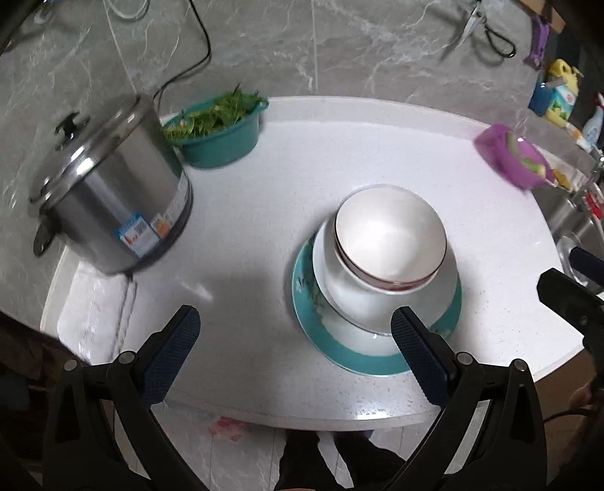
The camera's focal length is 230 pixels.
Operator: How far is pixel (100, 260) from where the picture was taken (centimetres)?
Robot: Pixel (100, 260) sits about 23.0cm away.
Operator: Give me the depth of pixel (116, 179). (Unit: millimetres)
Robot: 188mm or so.
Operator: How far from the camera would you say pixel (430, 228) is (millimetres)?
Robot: I'd estimate 204mm.
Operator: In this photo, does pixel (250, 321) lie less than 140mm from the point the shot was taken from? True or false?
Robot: False
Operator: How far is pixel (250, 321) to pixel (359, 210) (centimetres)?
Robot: ~17.3cm
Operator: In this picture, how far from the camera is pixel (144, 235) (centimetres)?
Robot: It's roughly 25.1cm from the lens.
